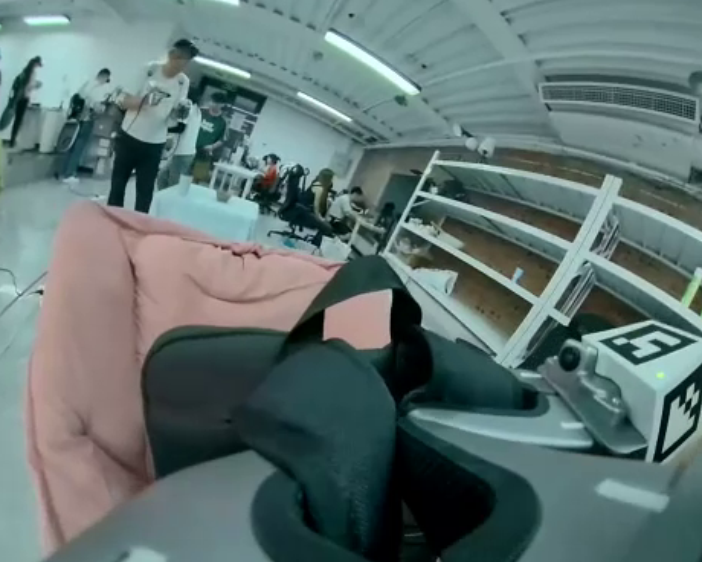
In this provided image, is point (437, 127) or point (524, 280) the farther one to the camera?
point (437, 127)

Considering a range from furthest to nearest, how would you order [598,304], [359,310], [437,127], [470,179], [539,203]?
[437,127]
[470,179]
[539,203]
[598,304]
[359,310]

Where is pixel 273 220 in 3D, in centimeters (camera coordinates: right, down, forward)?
(-148.6, -116.6, 439.8)

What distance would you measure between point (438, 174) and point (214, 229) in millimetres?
2610

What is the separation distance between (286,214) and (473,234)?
261.9 centimetres

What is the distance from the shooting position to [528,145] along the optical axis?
2030 millimetres

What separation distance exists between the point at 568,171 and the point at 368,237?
11.538 ft

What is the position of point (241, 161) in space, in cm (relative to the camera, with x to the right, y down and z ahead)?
(-211.3, -230.1, 411.1)

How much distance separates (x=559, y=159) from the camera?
68.82 inches

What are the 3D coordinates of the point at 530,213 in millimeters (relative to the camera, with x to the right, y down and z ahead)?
(1828, -761, 1951)

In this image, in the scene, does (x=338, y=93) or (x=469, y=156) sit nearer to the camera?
(x=469, y=156)

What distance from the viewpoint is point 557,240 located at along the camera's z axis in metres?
1.16

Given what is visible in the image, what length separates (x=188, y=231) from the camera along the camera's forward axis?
1.293 feet

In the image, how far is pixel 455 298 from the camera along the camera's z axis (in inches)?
87.80

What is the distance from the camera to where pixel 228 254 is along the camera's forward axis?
404mm

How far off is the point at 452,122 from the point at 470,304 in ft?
10.34

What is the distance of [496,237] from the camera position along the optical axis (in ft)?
7.46

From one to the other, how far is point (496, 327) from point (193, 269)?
2284 millimetres

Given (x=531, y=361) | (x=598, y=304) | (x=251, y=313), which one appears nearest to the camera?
(x=251, y=313)

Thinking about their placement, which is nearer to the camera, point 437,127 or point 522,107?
point 522,107

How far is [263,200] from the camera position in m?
4.78

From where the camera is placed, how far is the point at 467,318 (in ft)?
5.92

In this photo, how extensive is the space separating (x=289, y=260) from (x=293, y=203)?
10.459 feet
